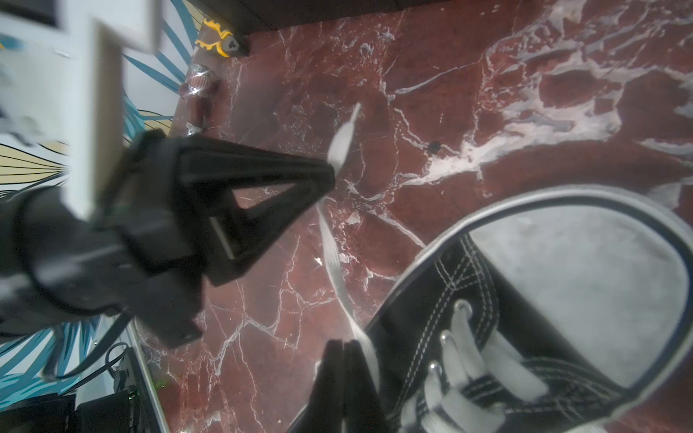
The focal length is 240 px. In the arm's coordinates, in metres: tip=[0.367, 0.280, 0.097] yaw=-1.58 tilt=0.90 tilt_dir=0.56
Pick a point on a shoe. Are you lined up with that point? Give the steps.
Shoe: at (563, 281)
Where the gripper would land if lowered straight down: (396, 329)
Gap right in the image ≈ 0.075 m
Gap up in the image ≈ 0.027 m
Image right, in the arm's axes = (cos(yaw), sin(yaw)) = (cos(-1.58), sin(-1.58)) = (-0.009, -1.000)
Image up, in the arm's axes = (-sin(yaw), cos(yaw)) = (1.000, -0.009)
Move = gap right × image right + gap up × image up = 0.075 × (-0.009, -1.000) + 0.027 × (1.000, -0.009) = (0.026, -0.075) m
Target = tip + move = (0.367, 0.280) + (0.026, -0.075) = (0.393, 0.205) m
Distance to move = √(0.026² + (-0.075)²) = 0.079 m
Lined up (within 0.02 m)? 0.079 ≥ 0.02, so no
